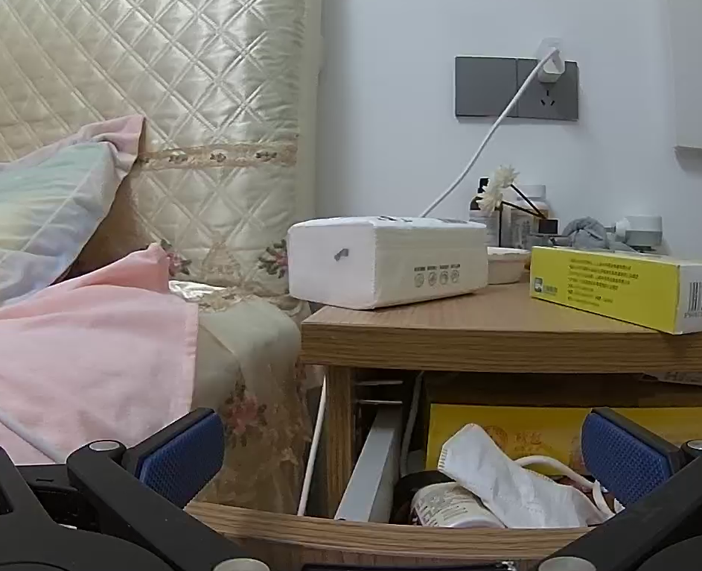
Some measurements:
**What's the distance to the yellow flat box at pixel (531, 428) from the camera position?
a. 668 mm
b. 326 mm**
b

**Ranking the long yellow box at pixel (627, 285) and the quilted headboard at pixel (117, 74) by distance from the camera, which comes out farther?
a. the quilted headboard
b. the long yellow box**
a

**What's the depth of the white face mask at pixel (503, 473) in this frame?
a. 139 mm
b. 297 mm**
b

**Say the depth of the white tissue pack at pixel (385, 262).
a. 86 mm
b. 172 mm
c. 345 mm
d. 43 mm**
c

